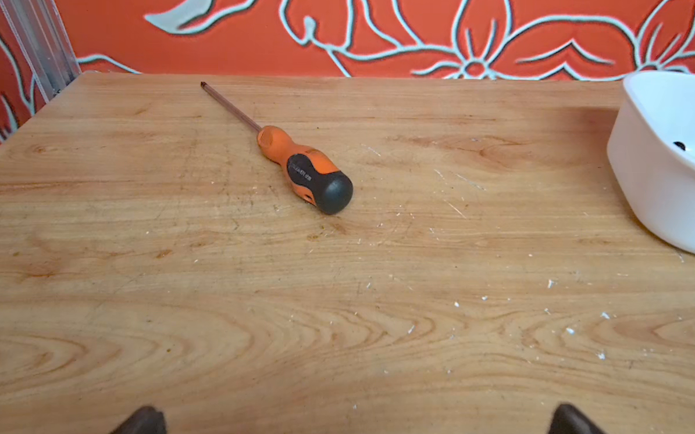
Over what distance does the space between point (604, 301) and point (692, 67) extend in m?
0.462

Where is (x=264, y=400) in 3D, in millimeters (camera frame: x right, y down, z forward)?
(-40, 82, 191)

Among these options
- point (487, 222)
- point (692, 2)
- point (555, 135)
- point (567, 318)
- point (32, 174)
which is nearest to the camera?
point (567, 318)

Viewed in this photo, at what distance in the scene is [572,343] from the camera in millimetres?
214

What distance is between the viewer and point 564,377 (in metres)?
0.200

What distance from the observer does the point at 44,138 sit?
35.1cm

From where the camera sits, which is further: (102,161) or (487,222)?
(102,161)

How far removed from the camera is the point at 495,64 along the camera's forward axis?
48.9cm

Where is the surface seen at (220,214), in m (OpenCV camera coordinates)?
(-0.091, -0.003, 0.284)

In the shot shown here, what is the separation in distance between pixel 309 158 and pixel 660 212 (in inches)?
9.54

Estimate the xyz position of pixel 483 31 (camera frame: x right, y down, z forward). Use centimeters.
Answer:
(16.4, -21.2, 46.5)

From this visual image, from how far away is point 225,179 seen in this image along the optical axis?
1.032 feet

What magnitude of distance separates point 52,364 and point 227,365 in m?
0.087

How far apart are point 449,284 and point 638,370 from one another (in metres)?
0.103

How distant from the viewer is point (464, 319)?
0.225 m

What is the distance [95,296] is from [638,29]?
0.616m

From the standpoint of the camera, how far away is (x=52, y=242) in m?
0.261

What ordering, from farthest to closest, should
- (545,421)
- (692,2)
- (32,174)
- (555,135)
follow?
(692,2)
(555,135)
(32,174)
(545,421)

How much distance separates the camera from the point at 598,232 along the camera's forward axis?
0.278 meters

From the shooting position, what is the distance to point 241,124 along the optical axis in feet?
1.237

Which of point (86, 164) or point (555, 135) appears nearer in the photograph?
point (86, 164)

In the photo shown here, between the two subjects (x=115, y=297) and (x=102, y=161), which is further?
(x=102, y=161)

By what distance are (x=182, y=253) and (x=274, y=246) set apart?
0.058 m
